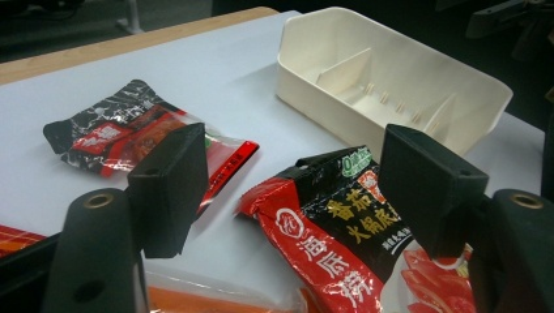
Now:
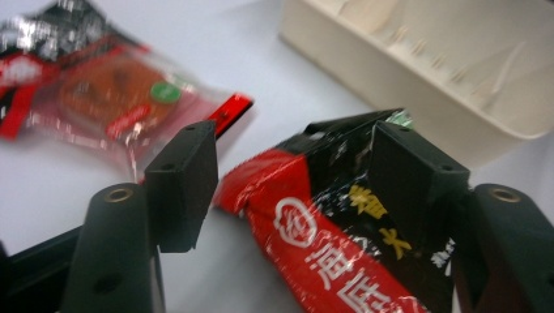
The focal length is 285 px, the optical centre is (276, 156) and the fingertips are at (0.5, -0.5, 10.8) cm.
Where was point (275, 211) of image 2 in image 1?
[276, 215]
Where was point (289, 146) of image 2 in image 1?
[284, 175]
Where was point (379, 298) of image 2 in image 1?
[342, 264]
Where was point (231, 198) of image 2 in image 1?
[248, 206]
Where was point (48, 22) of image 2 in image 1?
[122, 99]
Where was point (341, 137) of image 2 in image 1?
[319, 167]
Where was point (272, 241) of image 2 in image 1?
[274, 233]
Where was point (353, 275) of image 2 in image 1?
[327, 253]
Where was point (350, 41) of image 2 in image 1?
[325, 99]
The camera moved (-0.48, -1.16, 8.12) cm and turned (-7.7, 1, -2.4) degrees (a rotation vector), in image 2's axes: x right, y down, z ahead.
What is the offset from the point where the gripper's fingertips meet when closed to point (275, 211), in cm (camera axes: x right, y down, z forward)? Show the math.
Same point in image 1: (276, 215)
Lens distortion: small
Corrected for the turn = (276, 215) rotated by (7.7, -1, 2.4) degrees = (269, 176)
Parallax in y = 176 - 211 = -35 px
Pixels from centre = 176 - 156 = 20 px
Depth = (focal length * move down - pixels from centre * move ahead) / parallax = (285 * (-1.16) - 20 * 8.12) / (-35) = (-330.6 - 162.4) / (-35) = -493 / (-35) = 14.1 cm
Right of the camera = (x - centre x) * depth / focal length = (275 - 276) * 14.1 / 285 = 0.0 cm
Down from the camera = (y - centre y) * depth / focal length = (211 - 156) * 14.1 / 285 = 2.7 cm
Offset = (right, down, depth) - fingertips = (0.0, 2.7, 14.1) - (0.5, -0.5, 10.8) = (-0.5, 3.2, 3.3) cm
Would the fingertips close on that exact spot? no
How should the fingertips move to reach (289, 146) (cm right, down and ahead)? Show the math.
Same point in image 1: (284, 175)
Lens distortion: small
Corrected for the turn = (284, 175) rotated by (7.7, -1, 2.4) degrees = (279, 137)
Parallax in x = 279 - 289 = -10 px
Pixels from centre = 279 - 276 = 3 px
Depth = (focal length * move right - pixels from centre * move ahead) / parallax = (285 * (-0.48) - 3 * 8.12) / (-10) = (-136.8 - 24.36) / (-10) = -161.16 / (-10) = 16.1 cm
Right of the camera = (x - centre x) * depth / focal length = (289 - 276) * 16.1 / 285 = 0.7 cm
Down from the camera = (y - centre y) * depth / focal length = (146 - 156) * 16.1 / 285 = -0.6 cm
Offset = (right, down, depth) - fingertips = (0.7, -0.6, 16.1) - (0.5, -0.5, 10.8) = (0.2, -0.1, 5.3) cm
Would the fingertips close on that exact spot? no
